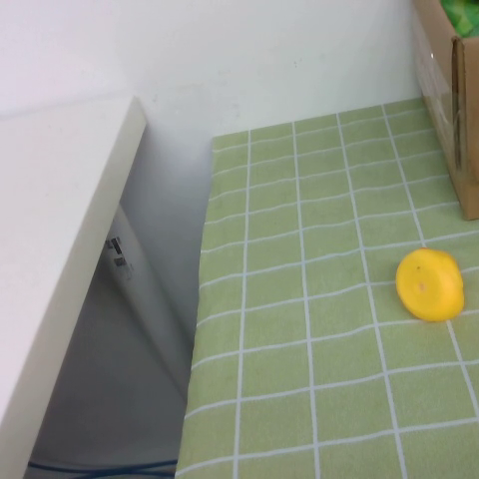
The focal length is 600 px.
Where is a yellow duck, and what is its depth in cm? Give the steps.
Position in the image: (429, 284)
Edge pixels: (430, 248), (430, 321)
Size in pixels = 321 - 248 = 73 px
Real size: about 5.0 cm
Distance from the camera = focal length * real size / size in pixels = 600 * 5.0 / 73 = 41.1 cm
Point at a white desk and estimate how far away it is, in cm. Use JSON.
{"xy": [60, 250], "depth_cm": 47.2}
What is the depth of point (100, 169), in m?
0.562
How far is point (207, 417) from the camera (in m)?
0.399
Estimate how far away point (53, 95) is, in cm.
67.0
